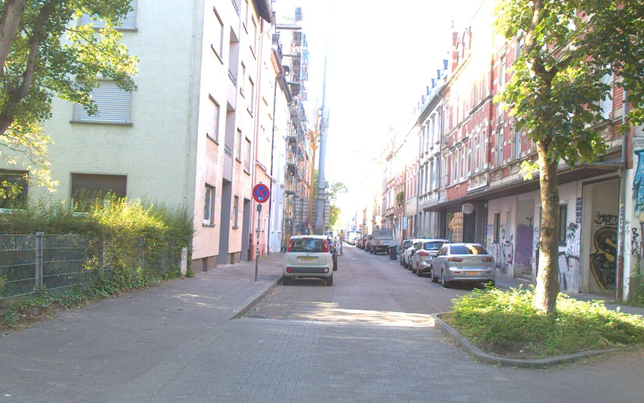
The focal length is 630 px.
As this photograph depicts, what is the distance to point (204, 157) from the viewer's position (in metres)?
19.8

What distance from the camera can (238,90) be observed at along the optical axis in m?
26.2

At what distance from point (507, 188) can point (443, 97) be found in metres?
23.6

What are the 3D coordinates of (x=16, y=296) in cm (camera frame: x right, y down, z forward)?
(-509, 151, 1039)

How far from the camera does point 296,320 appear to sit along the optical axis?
1176cm

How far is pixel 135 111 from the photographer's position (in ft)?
62.3

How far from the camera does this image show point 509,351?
27.2ft

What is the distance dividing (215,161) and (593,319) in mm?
14427

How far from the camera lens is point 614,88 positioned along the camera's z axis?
30.4ft

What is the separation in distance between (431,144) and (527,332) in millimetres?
43844

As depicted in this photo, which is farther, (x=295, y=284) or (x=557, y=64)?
(x=295, y=284)

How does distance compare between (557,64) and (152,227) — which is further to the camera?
(152,227)

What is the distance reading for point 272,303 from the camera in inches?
572

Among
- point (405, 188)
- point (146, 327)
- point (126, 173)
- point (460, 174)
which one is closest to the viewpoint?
point (146, 327)

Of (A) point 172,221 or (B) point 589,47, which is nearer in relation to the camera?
(B) point 589,47

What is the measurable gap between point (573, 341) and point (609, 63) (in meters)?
3.88

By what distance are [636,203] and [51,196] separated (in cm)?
1658

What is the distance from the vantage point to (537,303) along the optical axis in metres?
10.9

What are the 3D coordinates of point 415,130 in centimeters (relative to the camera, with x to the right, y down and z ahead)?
(948, -682, 6399)

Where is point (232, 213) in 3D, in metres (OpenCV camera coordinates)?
(-3.71, 0.47, 26.01)

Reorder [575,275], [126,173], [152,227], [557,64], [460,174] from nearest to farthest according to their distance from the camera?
[557,64]
[152,227]
[126,173]
[575,275]
[460,174]

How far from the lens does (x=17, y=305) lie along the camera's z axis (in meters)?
8.59

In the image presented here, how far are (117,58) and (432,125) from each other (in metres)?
42.2
